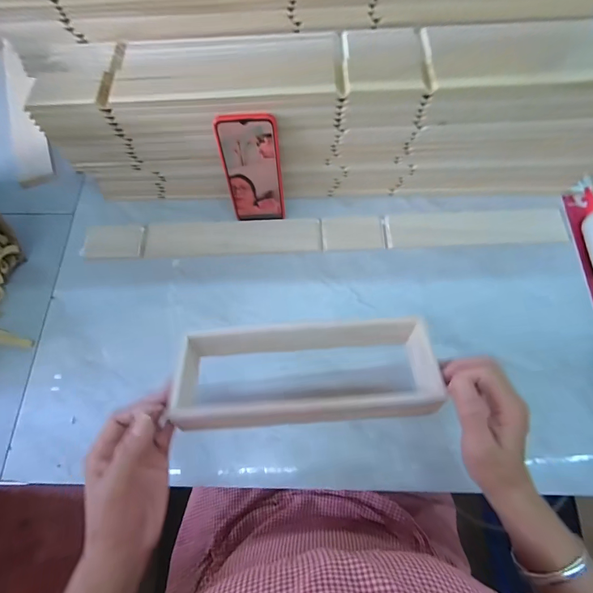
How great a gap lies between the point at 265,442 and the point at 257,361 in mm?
107

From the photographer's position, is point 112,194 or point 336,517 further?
point 112,194

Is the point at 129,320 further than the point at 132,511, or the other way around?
the point at 129,320

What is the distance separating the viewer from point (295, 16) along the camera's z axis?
41.9cm

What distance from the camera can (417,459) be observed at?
40.9 centimetres

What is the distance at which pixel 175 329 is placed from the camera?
19.13 inches

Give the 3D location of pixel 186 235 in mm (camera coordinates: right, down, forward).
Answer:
(-176, -97, 533)

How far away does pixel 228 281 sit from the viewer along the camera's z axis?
51.3 cm

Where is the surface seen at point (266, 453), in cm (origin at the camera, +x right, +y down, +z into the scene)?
(-3.9, 20.3, 41.9)

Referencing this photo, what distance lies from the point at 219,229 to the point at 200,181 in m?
0.078

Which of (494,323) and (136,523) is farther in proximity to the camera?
(494,323)

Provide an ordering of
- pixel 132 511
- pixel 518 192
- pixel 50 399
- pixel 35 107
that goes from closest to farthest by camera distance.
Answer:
pixel 132 511, pixel 35 107, pixel 50 399, pixel 518 192

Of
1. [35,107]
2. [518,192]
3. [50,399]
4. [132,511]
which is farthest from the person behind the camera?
[518,192]

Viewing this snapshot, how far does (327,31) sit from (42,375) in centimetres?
60.4

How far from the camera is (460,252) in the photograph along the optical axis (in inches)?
19.77

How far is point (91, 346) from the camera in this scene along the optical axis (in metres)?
0.481

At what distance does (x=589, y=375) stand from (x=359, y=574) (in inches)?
16.05

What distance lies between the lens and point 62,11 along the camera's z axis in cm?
40.7

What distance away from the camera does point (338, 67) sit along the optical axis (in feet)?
1.316

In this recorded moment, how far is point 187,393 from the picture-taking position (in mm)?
373

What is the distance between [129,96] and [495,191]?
53.7 cm

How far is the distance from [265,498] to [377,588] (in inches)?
11.51

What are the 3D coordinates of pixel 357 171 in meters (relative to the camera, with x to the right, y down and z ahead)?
(0.093, -0.189, 0.503)
